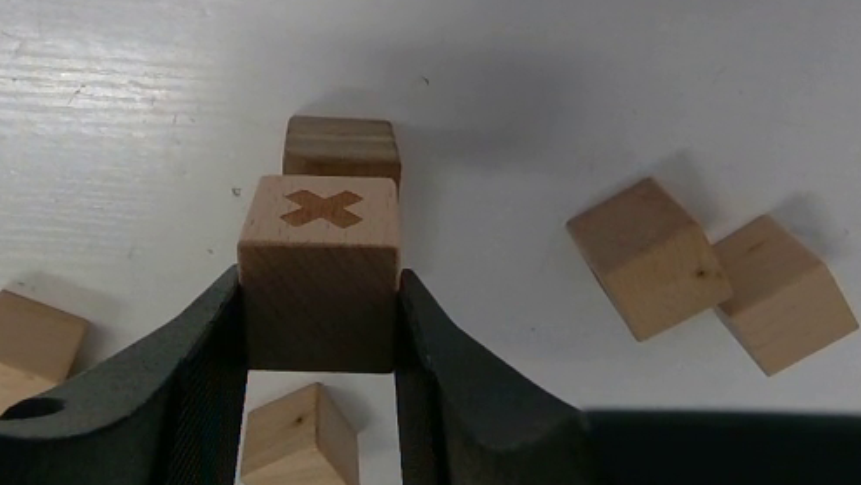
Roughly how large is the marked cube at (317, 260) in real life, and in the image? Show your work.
Physical size ≈ 4.1 cm
Opposite edges: (315, 370), (320, 177)
Size in pixels = √((320 − 315)² + (370 − 177)²) = 193 px
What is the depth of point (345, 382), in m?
0.240
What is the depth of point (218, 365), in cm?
10.9
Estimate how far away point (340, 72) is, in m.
0.190
